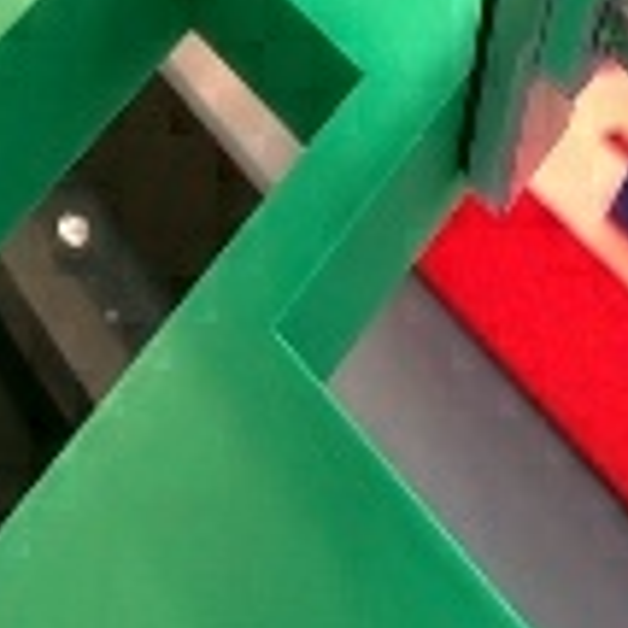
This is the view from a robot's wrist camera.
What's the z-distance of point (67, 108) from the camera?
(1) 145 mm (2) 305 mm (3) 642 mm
(1) 145 mm
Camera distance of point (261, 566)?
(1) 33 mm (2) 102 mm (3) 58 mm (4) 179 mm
(2) 102 mm
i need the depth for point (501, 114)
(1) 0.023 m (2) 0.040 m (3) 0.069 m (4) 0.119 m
(4) 0.119 m
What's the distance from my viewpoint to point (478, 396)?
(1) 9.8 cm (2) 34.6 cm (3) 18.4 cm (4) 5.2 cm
(2) 34.6 cm
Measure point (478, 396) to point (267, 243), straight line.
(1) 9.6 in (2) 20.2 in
(1) 9.6 in
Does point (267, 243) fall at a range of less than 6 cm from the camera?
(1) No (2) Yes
(1) No
